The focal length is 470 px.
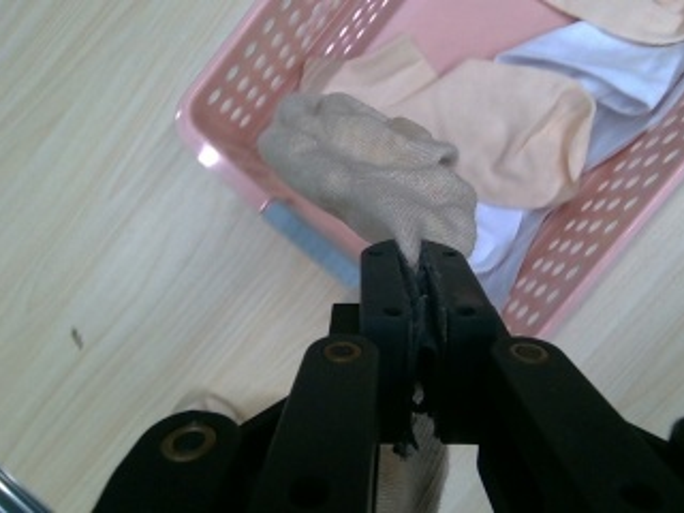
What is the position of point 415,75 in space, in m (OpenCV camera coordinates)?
(0.047, -0.115, 0.292)

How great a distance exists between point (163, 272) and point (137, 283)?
0.020m

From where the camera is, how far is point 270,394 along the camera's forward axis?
32.1 cm

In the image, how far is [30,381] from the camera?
33.7 centimetres

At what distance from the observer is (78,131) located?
323 millimetres

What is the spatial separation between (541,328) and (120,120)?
0.294 meters

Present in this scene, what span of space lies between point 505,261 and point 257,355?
17.6 centimetres

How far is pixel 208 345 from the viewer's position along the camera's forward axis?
1.059ft

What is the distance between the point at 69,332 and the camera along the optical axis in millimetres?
332

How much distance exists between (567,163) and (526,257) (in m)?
0.063

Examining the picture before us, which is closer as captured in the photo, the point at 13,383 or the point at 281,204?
the point at 281,204

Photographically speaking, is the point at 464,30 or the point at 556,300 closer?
the point at 556,300

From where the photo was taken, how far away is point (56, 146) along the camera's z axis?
1.066 ft

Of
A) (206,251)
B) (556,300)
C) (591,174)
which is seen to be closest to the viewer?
(556,300)

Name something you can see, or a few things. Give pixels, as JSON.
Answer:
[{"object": "pink basket", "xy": [236, 140]}]

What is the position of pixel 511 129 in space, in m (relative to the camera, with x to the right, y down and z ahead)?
(0.101, -0.075, 0.269)

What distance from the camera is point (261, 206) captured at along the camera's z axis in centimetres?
22.8

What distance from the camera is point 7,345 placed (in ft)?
1.107
